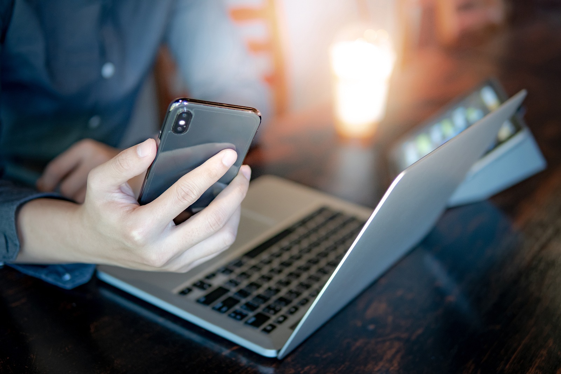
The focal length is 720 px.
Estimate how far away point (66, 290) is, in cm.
64.8
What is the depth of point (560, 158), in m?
0.94
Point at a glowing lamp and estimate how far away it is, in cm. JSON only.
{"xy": [361, 79], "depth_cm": 93.8}
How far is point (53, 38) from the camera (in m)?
0.91
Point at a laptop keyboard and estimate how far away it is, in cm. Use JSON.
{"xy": [279, 271], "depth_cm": 66.2}
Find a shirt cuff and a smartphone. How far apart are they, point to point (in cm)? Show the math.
Shirt cuff: pixel (58, 273), depth ≈ 65.1 cm
Smartphone: pixel (198, 145), depth ≈ 57.6 cm
Difference in the image plane ≈ 17.4 cm
Depth difference = 65.1 − 57.6 = 7.5 cm
Distance = √(difference in the image plane² + depth difference²) = √(17.4² + 7.5²) = 18.9 cm
